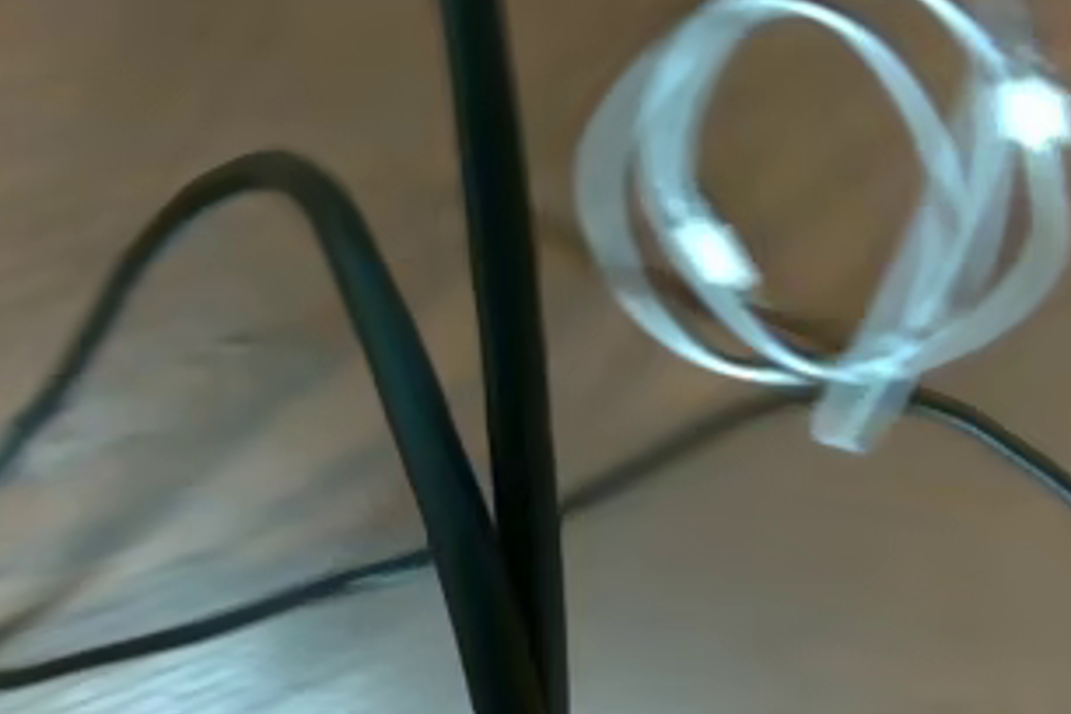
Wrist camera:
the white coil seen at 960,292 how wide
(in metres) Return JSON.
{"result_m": 0.121}
